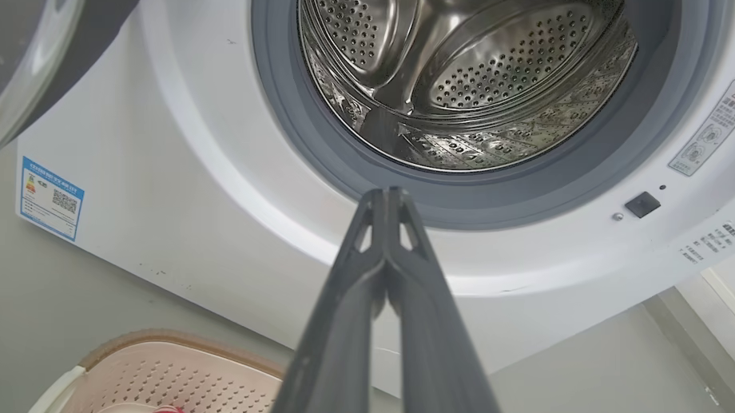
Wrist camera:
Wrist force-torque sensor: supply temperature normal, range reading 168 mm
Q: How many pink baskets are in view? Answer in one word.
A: One
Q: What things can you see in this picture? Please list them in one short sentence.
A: I can see a front-loading washing machine, a pink basket with holes, a blue and white label and a grey gripper.
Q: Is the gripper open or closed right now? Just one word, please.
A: Closed
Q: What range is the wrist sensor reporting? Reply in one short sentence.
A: The wrist sensor reports a range of 168 mm.
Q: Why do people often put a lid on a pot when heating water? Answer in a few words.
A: To make it boil faster
Q: From where this photo was taken, how far away is the drum at (476,37), in centimetres? Leave out the unit.
A: 63.6
Q: Can you estimate how far the drum at (476,37) is from the spot at (311,291), in centimetres? Leave out the unit.
A: 48.5
